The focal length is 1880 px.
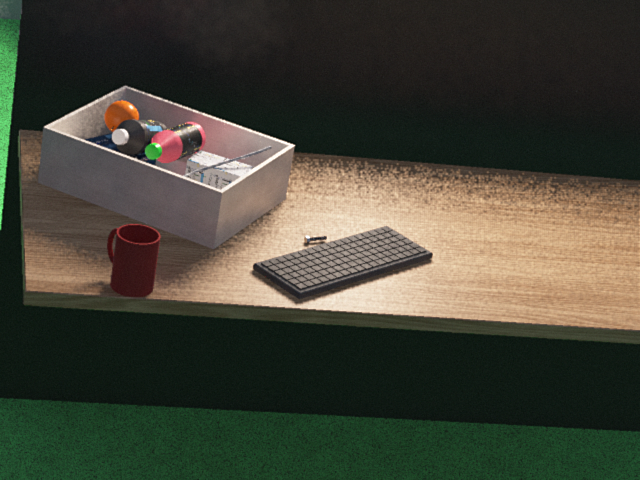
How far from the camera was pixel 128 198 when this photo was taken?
142.21 inches

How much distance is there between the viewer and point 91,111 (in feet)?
12.414

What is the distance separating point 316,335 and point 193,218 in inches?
38.14

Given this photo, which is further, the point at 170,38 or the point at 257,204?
the point at 170,38

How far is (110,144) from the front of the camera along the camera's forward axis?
3747 mm

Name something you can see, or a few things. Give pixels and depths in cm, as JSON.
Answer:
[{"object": "bottle", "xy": [136, 135], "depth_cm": 367.8}]

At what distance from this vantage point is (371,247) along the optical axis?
3.640m

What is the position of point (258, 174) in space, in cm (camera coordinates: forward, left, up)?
(364.0, 11.9, 12.7)

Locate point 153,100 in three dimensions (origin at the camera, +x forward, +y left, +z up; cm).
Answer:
(386.6, 34.2, 28.7)

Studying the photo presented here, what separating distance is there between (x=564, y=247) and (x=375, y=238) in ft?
1.358

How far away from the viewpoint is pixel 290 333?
14.594 feet

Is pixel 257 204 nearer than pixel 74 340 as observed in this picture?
Yes

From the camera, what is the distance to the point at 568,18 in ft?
13.712

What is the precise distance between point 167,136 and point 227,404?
1.063 meters

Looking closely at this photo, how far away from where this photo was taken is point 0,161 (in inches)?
218.29

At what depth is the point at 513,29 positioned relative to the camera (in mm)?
4171

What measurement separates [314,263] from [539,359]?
120.8 centimetres

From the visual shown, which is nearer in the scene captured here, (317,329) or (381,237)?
(381,237)
